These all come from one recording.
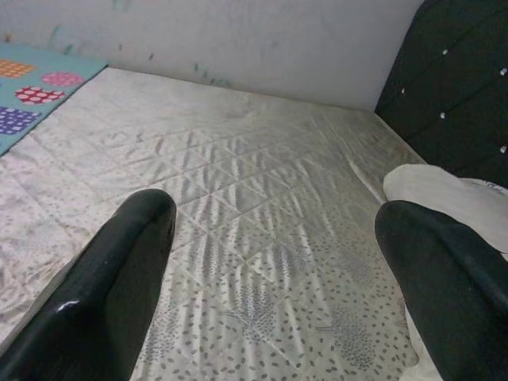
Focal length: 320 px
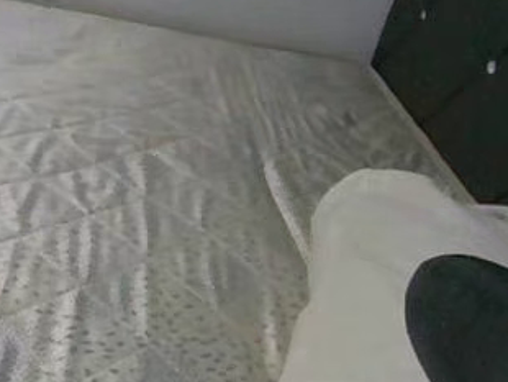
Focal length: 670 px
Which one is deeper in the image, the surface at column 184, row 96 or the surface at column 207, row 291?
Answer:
The surface at column 184, row 96
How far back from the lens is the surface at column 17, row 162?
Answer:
31.3 inches
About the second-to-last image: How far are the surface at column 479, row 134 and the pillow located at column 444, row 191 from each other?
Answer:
15.4 inches
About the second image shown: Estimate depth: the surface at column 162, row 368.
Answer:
22.9 inches
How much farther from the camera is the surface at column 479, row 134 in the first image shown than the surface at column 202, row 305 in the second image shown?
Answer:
11.2 inches
